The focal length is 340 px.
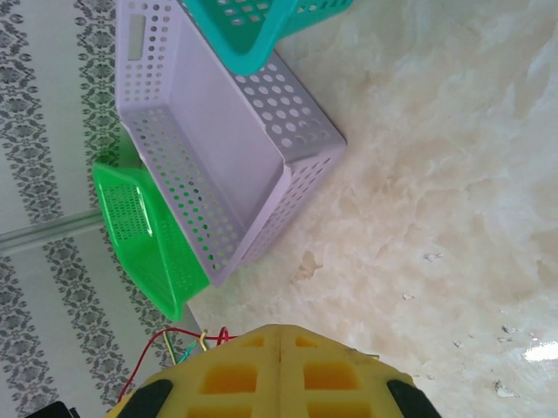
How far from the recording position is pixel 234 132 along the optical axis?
44.2 centimetres

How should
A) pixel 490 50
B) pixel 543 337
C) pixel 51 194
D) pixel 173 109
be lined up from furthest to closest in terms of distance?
pixel 51 194, pixel 173 109, pixel 543 337, pixel 490 50

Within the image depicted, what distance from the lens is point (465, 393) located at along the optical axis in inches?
11.50

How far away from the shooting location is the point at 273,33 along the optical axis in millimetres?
196

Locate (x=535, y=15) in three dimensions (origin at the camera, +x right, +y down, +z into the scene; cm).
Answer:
(13.9, -10.8, 18.5)

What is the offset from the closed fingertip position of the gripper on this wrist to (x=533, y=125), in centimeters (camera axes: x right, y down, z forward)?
(14.9, -8.7, 10.6)

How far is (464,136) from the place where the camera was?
231mm

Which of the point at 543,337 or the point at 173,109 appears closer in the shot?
the point at 543,337

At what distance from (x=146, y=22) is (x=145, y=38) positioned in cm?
2.4

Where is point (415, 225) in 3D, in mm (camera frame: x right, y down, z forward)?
(112, 11, 282)

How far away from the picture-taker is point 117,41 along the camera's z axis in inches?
17.53

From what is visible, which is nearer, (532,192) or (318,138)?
(532,192)

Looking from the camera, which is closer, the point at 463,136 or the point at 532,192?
the point at 532,192

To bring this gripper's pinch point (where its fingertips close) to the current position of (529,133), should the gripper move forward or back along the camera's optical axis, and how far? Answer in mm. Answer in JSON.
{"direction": "forward", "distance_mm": 109}

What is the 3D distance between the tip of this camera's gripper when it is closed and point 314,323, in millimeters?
364

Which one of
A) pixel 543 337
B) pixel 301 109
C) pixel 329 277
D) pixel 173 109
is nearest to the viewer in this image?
pixel 543 337

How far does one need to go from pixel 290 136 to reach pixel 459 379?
0.252 metres

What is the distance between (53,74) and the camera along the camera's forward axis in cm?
54.0

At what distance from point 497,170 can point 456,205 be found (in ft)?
0.125

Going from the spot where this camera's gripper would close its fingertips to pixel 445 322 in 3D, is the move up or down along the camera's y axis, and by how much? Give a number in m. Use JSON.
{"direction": "down", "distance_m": 0.057}

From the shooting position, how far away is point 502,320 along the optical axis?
24.8 cm

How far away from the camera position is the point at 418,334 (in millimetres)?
313

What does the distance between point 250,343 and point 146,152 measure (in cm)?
48.6

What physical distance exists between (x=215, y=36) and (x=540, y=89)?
20.4 cm

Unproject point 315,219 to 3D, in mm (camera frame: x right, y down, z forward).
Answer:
(39, 7, 376)

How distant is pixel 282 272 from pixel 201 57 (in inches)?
11.98

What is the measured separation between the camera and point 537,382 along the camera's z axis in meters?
0.242
